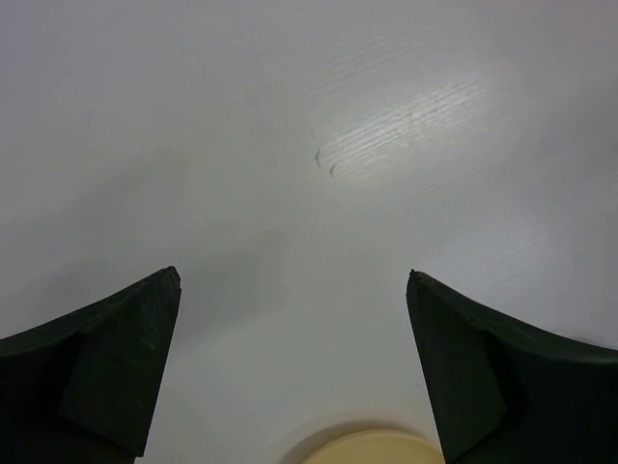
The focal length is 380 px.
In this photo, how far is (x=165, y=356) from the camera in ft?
0.44

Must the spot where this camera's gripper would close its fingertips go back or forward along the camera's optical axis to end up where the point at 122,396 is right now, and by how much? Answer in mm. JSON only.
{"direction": "back", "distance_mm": 48}

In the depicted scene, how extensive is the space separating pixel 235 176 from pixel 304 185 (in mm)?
59

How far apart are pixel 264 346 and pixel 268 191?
0.14 meters

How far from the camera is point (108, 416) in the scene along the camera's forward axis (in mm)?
94

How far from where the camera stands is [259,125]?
31.1 cm

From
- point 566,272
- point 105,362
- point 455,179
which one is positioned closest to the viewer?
point 105,362

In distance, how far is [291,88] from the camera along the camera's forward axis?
12.17 inches

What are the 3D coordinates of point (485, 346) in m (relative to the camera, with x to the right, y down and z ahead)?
(0.038, 0.025, 0.083)

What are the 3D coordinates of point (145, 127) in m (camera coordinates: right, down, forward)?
(-0.133, -0.084, 0.299)

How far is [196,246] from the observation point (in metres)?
0.32

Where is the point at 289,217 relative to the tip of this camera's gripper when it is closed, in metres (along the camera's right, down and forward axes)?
(-0.013, -0.032, 0.177)

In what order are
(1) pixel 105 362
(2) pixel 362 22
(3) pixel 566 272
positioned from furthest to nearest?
(3) pixel 566 272
(2) pixel 362 22
(1) pixel 105 362

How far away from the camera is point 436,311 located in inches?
4.48

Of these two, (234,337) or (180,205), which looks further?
(234,337)

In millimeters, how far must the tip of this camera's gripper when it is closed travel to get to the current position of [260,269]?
186

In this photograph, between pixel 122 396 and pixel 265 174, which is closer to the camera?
pixel 122 396

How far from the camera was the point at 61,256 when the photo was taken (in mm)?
307

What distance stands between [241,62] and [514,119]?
0.791 ft

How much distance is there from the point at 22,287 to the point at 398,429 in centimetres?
36.4

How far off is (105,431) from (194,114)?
259 mm

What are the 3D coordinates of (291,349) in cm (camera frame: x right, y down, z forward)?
(-2.0, 10.7, 34.6)

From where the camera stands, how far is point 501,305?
363mm

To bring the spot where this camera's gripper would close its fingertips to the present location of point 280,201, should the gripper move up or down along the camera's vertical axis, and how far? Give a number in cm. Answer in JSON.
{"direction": "up", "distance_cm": 4.5}

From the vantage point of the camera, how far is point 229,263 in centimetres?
32.7

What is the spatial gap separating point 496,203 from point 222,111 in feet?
0.84
